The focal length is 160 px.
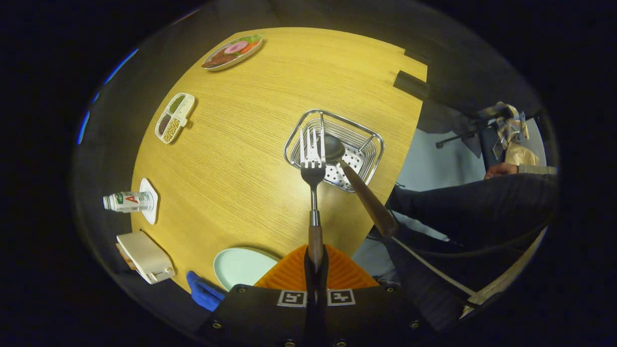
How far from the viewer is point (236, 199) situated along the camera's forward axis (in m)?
0.264

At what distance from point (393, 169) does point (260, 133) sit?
0.237 meters

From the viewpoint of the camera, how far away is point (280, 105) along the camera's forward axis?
272mm

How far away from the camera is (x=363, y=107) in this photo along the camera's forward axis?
0.807ft

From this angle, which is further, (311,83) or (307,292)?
(311,83)

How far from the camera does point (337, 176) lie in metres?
0.227

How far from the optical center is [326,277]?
82mm

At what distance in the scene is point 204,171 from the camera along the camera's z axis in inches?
10.99

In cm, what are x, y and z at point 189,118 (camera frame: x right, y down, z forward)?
(-30.6, -16.5, 30.5)

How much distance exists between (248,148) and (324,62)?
0.864 ft

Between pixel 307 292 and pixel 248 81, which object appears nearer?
pixel 307 292

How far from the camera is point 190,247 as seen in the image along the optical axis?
0.867ft

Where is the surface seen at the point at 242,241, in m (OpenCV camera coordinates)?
(-0.124, 0.141, 0.255)

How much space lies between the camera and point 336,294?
0.057 m

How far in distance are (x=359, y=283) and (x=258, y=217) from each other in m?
0.219

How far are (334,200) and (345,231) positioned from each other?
0.209 feet

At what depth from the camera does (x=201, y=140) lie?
289mm

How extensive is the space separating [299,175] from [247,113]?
17.6cm

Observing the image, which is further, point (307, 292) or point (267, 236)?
point (267, 236)

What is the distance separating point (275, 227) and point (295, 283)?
18.4 centimetres

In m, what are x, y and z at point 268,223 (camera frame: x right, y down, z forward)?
(-0.068, 0.096, 0.254)
